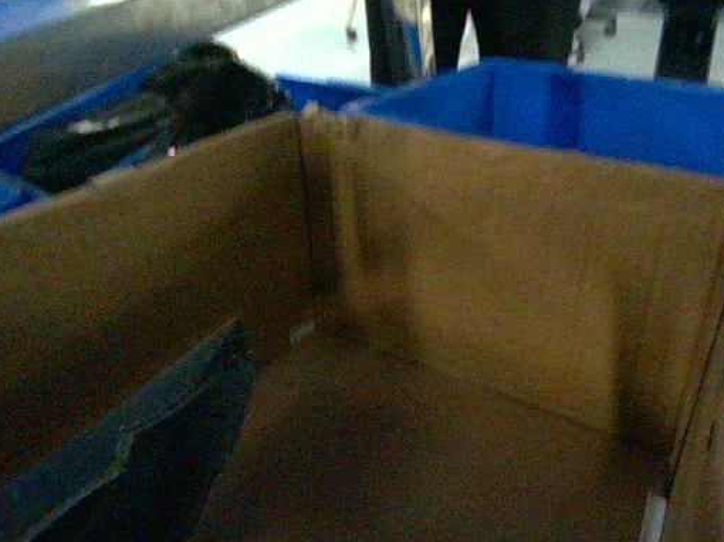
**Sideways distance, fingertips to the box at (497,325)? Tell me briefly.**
For the box at (497,325): 3.1cm to the right.

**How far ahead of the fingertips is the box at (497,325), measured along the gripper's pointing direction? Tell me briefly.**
I'd say 22.5cm.

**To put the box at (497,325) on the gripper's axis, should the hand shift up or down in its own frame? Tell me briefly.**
Move the gripper down.

